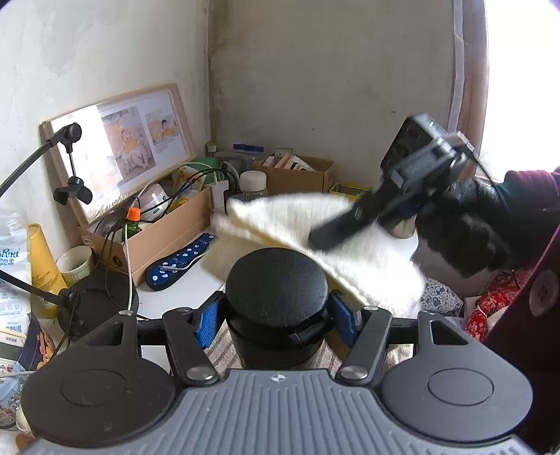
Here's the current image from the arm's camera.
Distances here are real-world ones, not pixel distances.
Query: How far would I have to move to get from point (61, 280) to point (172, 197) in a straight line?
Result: 28.8 centimeters
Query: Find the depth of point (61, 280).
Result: 35.5 centimeters
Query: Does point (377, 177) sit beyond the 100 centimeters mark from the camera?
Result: No
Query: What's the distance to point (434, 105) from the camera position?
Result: 52.6 centimeters
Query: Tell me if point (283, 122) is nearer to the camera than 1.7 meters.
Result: Yes
